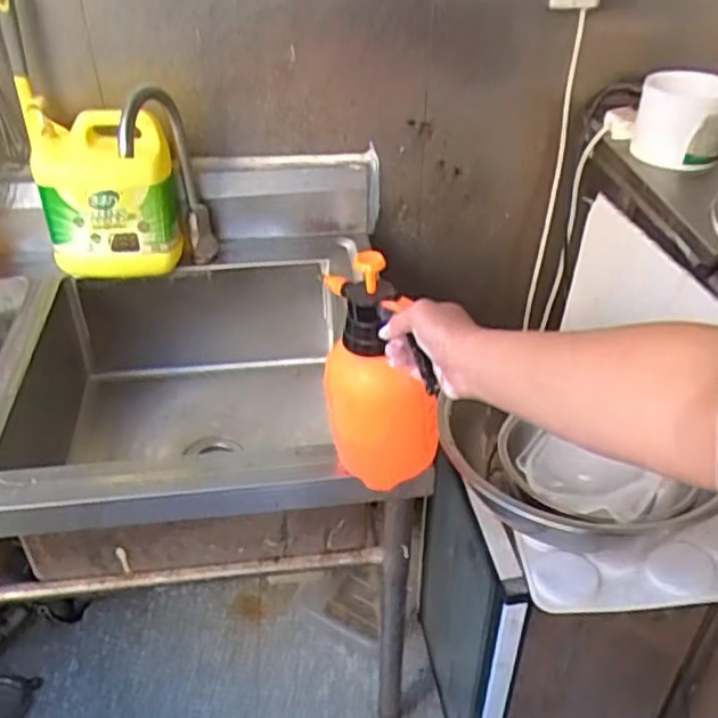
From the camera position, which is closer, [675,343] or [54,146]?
[675,343]

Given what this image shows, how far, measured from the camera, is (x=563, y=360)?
55.2 centimetres

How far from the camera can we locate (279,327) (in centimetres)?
148.7

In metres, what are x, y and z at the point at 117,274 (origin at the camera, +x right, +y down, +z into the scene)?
(-0.440, -0.155, 1.319)

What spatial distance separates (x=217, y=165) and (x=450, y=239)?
52.8 cm

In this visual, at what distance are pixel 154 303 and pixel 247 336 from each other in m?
0.197

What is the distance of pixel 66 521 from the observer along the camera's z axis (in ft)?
2.965

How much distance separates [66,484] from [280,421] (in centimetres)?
58.1

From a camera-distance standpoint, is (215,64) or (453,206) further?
(453,206)

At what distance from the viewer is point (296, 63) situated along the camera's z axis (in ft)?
4.283

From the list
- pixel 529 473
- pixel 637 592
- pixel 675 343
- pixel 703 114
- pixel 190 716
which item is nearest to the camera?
pixel 675 343

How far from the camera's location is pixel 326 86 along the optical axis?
1353mm

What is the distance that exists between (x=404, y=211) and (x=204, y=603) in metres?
1.019

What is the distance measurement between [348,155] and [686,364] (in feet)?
3.518

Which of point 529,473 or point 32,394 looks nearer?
point 529,473

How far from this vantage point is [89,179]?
48.51 inches

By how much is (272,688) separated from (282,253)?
3.036 feet

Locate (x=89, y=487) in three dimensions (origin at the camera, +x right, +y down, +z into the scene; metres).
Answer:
(-0.340, 0.162, 0.911)

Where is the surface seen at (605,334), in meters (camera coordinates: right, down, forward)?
(0.184, -0.018, 0.540)

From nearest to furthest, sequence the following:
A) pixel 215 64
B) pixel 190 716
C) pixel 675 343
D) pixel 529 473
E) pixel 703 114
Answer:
pixel 675 343 → pixel 529 473 → pixel 703 114 → pixel 215 64 → pixel 190 716

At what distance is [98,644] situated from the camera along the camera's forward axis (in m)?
1.633

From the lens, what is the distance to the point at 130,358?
4.751 feet

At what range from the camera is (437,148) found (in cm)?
143.7
